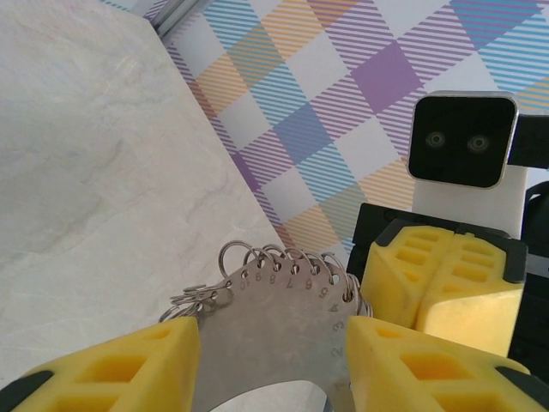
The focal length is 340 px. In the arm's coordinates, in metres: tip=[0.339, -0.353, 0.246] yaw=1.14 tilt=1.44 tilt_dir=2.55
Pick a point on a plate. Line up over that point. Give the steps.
Plate: pixel (274, 318)
Going straight down, the gripper lands: below the picture
Offset right in the picture ≈ 0.029 m
Offset up in the picture ≈ 0.029 m
Picture right, in the arm's axes = (cos(yaw), sin(yaw)) = (cos(1.14), sin(1.14)) = (0.418, 0.909)
Picture up, in the arm's axes = (-sin(yaw), cos(yaw)) = (-0.909, 0.418)
Move = offset right × picture right + offset up × picture up = 0.029 × (0.418, 0.909) + 0.029 × (-0.909, 0.418) = (-0.014, 0.038) m
Goal = tip + move = (0.339, -0.353) + (-0.014, 0.038) = (0.325, -0.315) m
Length of the move = √((-0.014)² + 0.038²) = 0.040 m
Lined up to begin with (within 0.02 m)? 0.040 ≥ 0.02, so no
